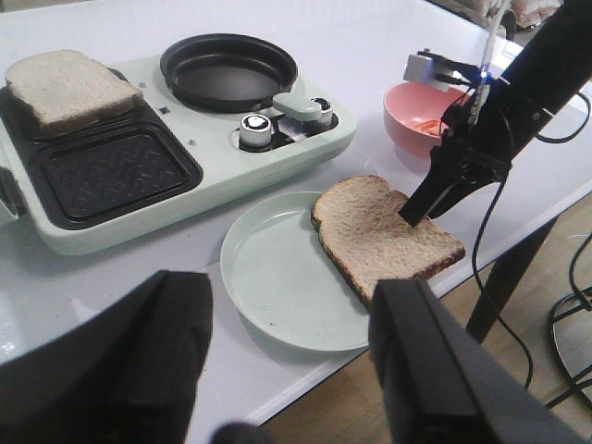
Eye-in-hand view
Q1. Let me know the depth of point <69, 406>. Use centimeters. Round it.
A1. roughly 7 cm

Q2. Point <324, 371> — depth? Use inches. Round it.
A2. roughly 15 in

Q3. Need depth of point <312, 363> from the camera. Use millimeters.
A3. roughly 375 mm

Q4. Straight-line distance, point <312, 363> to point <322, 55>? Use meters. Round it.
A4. roughly 0.56 m

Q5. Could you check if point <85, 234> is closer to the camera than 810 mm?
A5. yes

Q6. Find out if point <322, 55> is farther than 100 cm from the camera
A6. no

